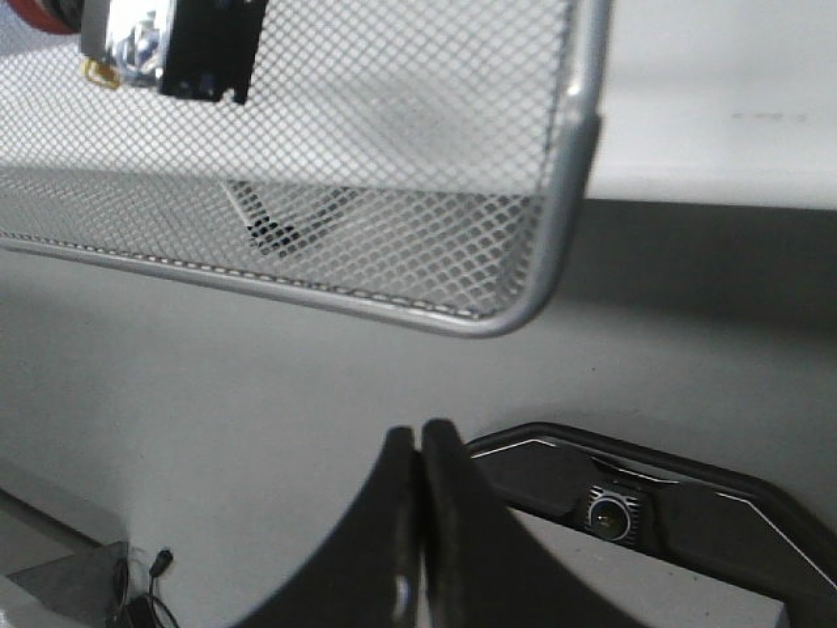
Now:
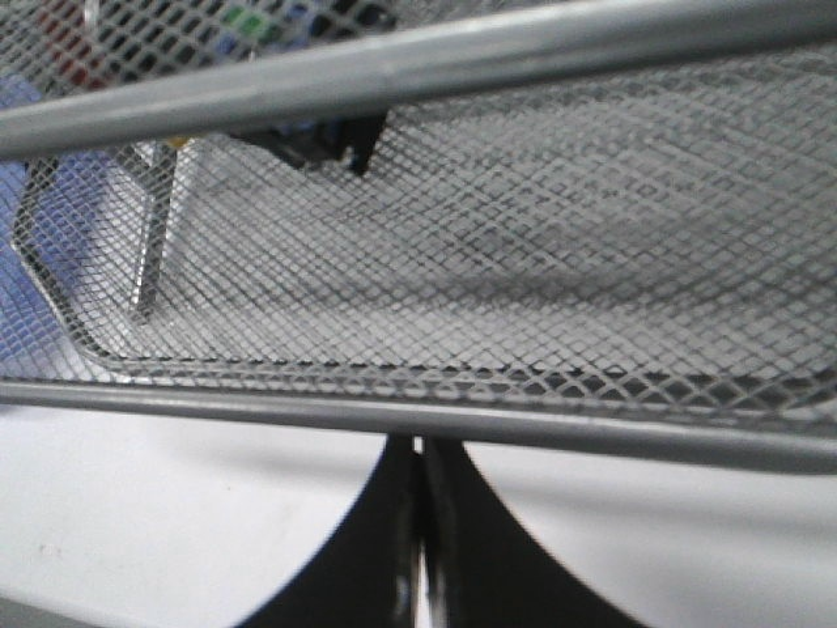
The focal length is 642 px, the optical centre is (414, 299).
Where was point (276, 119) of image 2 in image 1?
moved
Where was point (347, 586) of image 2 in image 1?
on the gripper
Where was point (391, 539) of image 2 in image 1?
on the gripper
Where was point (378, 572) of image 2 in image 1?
on the gripper
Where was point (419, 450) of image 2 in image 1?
on the gripper
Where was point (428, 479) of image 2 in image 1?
on the gripper
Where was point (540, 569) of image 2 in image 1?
on the gripper
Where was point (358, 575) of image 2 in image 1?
on the gripper
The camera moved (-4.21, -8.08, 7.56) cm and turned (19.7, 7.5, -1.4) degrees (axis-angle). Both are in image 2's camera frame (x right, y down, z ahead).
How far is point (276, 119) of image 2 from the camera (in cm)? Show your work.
Same point in image 1: it moved, so can't triangulate
Depth ≈ 7.8 cm
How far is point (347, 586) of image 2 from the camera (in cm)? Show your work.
Same point in image 1: it moves with the camera, so can't triangulate
Depth ≈ 6.7 cm
